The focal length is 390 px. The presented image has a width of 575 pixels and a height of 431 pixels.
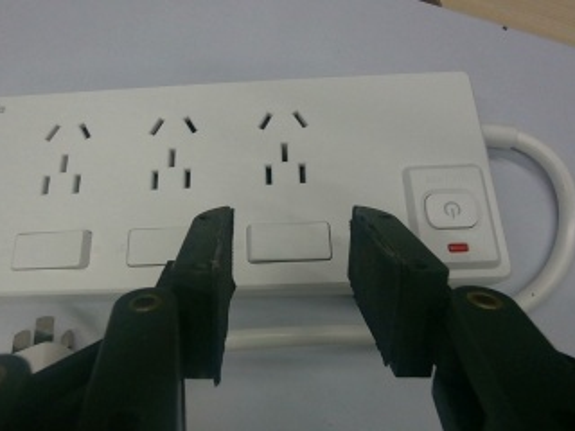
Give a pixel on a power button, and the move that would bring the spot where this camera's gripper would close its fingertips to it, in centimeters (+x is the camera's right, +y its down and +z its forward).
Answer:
(448, 209), offset (5.6, -0.9, 2.9)

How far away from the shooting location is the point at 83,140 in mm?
153

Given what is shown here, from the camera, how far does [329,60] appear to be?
19.4 cm

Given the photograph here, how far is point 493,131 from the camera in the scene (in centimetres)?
16.9

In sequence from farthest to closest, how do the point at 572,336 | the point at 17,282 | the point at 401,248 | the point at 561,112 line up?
the point at 561,112
the point at 572,336
the point at 17,282
the point at 401,248

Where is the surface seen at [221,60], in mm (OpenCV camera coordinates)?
(-33, -78, 194)

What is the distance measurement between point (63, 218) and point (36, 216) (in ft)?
0.04

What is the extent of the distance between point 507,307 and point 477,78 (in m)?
0.15

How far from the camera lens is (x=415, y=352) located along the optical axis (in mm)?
77

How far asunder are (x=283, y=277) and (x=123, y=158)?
0.08 metres

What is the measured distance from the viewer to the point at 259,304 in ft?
0.52

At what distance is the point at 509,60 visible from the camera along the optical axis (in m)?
0.19

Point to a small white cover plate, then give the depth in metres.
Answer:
(290,241), 0.140 metres

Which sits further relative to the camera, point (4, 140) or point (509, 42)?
point (509, 42)

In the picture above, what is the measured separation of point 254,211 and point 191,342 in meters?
0.08

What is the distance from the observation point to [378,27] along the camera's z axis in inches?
7.85

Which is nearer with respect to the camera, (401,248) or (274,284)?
(401,248)

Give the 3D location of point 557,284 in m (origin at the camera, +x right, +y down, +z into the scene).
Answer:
(0.103, 0.026, 0.156)

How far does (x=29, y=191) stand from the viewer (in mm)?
146
